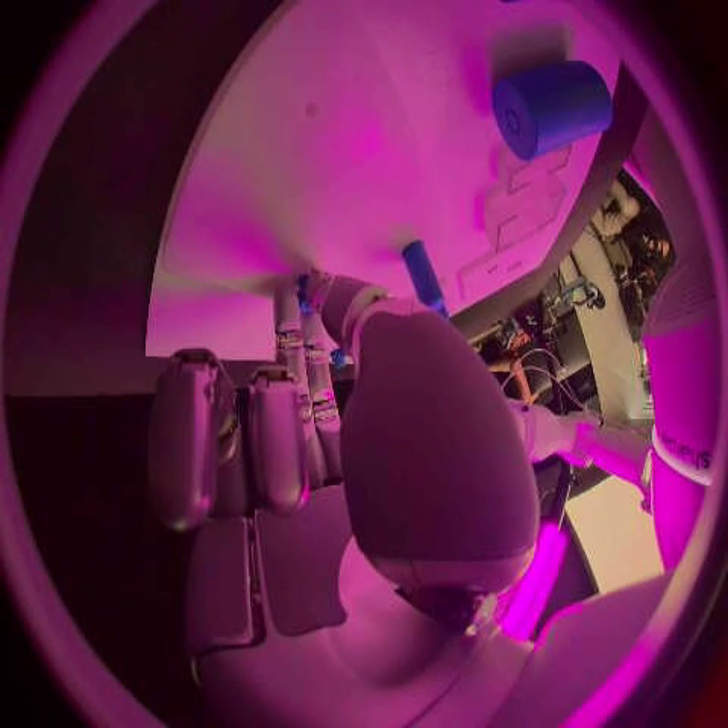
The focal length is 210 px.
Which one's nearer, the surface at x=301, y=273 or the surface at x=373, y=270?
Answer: surface at x=301, y=273
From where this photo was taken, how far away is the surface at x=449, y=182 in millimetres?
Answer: 96
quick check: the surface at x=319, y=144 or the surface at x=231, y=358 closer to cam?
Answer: surface at x=319, y=144
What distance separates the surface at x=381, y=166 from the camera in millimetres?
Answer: 78
